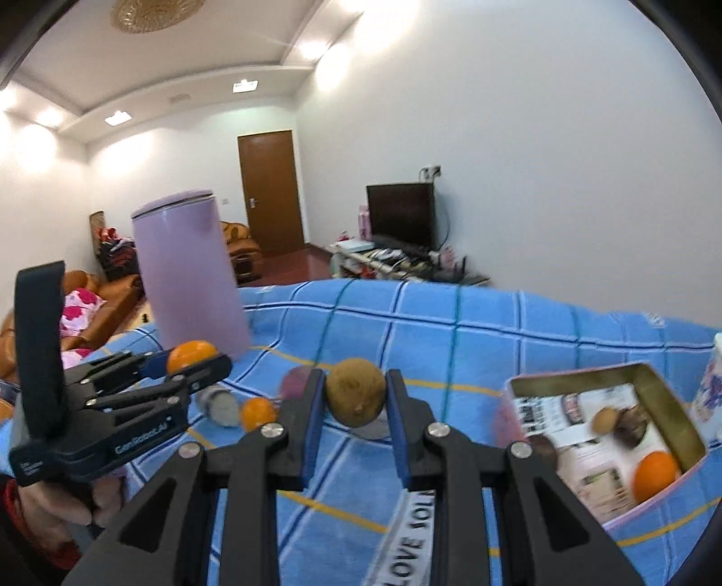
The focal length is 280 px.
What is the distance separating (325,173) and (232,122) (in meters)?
1.98

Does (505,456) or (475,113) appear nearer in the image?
(505,456)

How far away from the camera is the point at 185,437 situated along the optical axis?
0.22 m

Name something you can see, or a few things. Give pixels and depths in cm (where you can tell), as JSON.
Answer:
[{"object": "brown kiwi-like fruit", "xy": [356, 398], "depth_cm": 10.5}, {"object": "pink tin", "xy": [632, 450]}]

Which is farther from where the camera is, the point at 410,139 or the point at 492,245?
the point at 410,139

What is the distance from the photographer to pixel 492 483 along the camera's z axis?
6.2 centimetres

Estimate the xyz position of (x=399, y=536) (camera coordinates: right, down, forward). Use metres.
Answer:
(0.030, 0.146, 0.131)

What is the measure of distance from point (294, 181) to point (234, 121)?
4.928ft

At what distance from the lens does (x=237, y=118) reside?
3391mm

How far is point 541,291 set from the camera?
1.17 metres

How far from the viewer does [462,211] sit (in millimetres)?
1529

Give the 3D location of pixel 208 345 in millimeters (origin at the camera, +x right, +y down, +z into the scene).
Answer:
(-106, 27, 183)

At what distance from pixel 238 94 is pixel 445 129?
3.62 m

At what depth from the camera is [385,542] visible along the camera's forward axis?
0.13 m

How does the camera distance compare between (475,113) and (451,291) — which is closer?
(451,291)

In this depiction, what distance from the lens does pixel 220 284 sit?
325 mm

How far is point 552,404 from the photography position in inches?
8.00

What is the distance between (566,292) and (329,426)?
4.343 ft
